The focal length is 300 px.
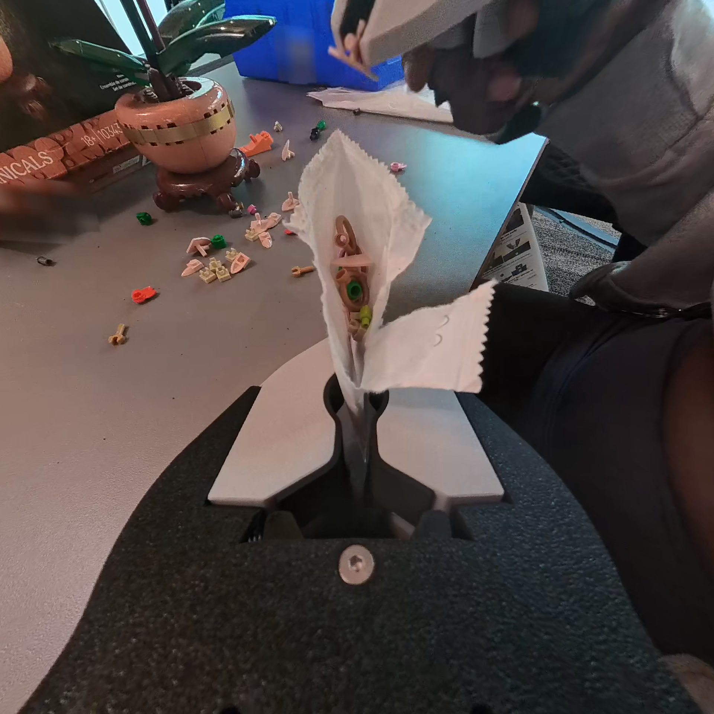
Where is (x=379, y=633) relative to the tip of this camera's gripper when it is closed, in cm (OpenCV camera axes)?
(0.3, 4.8, -10.2)

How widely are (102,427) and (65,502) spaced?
34 millimetres

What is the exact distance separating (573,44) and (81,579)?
0.970ft

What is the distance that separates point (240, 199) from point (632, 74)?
276 millimetres

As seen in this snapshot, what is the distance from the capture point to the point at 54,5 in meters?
0.23

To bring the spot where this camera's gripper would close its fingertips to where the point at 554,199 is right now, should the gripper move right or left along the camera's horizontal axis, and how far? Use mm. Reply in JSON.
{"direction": "right", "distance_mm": 221}

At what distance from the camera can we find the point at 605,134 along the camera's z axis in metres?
0.19

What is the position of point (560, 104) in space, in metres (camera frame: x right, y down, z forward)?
(0.124, -0.154, 0.183)

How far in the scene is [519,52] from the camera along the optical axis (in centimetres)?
12.3

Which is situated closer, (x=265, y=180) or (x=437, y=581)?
(x=437, y=581)

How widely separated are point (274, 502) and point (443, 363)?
0.05 metres

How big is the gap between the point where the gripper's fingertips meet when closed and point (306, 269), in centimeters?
8.7

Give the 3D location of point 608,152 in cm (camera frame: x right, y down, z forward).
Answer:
(16.6, -13.5, 19.8)

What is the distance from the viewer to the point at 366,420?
4.44 inches

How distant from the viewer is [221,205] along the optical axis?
0.25 meters

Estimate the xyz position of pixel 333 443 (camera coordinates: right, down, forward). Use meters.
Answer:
(-0.006, 0.022, 0.076)

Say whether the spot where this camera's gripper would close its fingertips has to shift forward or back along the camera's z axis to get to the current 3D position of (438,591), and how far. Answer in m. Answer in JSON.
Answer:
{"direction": "back", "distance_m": 0.098}

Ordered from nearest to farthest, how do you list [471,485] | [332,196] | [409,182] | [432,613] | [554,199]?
[432,613] < [471,485] < [332,196] < [409,182] < [554,199]

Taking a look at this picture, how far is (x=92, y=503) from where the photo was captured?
0.13m

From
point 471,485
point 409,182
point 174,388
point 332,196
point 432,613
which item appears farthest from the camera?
point 409,182

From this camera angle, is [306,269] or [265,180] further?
[265,180]

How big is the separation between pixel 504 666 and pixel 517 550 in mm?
19

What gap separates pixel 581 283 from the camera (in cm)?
30.1

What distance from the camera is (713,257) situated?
0.20 m

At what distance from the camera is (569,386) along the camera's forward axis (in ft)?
0.80

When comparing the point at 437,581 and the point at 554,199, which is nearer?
the point at 437,581

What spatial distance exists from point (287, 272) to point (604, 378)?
241mm
